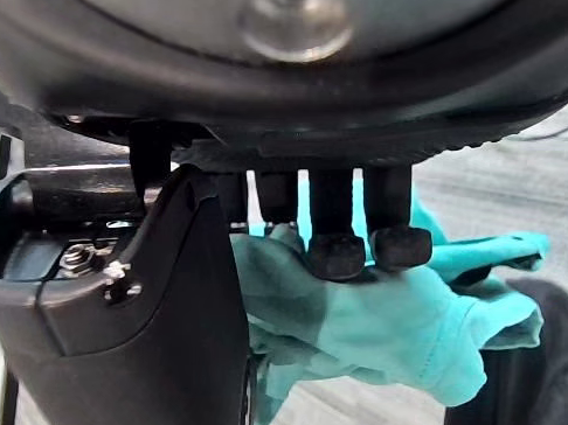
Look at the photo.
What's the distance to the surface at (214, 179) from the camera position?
Estimated at 11.4 centimetres.

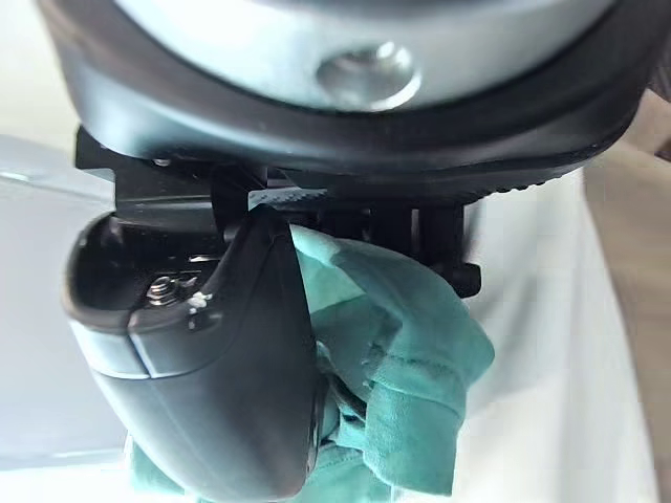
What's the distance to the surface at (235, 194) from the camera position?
Estimated at 6.6 centimetres.

